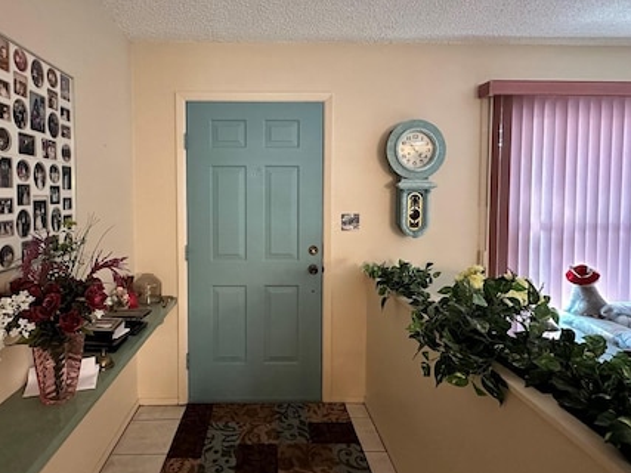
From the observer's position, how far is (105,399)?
6.30ft

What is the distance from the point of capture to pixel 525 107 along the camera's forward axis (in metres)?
2.55

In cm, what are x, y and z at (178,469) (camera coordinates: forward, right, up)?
(190, -71, -117)

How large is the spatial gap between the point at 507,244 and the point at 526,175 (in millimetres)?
472

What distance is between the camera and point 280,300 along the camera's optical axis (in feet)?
8.16

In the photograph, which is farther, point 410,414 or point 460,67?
point 460,67

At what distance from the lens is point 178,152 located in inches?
90.0

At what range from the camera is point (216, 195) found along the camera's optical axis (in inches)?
92.9

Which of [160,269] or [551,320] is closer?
[551,320]

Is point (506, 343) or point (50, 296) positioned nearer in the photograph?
point (50, 296)

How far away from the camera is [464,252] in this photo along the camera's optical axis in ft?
8.71

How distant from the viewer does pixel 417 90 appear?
2.47m

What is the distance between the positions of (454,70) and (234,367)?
2.44m

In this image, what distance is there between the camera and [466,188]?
2.61 meters

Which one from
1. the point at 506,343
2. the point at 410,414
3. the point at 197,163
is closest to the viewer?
the point at 506,343

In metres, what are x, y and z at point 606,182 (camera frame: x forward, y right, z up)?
(2.66, 1.87, 0.37)

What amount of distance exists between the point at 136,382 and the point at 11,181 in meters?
1.76

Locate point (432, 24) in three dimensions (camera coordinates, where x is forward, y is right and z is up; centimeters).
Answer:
(216, 66, 123)

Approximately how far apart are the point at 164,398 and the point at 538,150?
2.96m

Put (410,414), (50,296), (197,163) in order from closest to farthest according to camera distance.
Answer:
(50,296) < (410,414) < (197,163)

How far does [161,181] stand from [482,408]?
205 cm

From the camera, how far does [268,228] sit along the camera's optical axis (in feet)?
7.96

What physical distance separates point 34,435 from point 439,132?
248 centimetres
